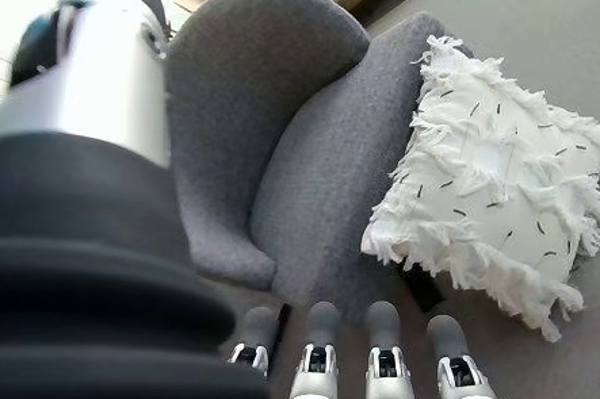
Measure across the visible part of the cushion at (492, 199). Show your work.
Real span ≈ 37.4 cm
Edges: (454, 281), (543, 94)
Span in pixels = √((543 − 454)² + (281 − 94)²) = 207 px
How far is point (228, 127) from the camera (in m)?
1.261
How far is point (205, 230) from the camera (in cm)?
101.6
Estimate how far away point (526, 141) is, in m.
0.717
